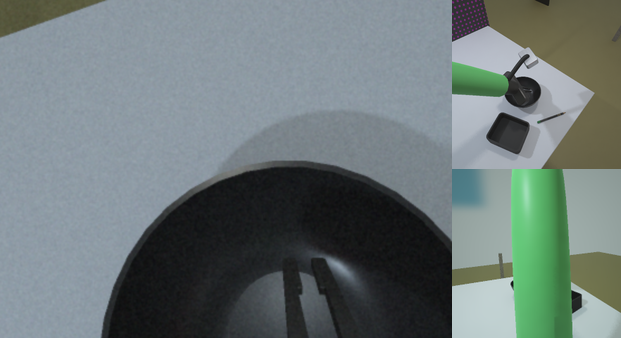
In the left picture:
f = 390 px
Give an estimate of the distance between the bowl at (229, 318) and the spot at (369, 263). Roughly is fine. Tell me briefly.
Just about 8 centimeters.
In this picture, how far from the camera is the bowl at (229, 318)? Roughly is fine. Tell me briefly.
That's 20 centimeters.
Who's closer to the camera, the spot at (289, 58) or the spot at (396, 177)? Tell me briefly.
That's the spot at (396, 177).
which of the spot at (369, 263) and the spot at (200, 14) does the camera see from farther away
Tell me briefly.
The more distant is the spot at (200, 14).
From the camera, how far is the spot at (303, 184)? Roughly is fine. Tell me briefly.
18 centimeters or so.
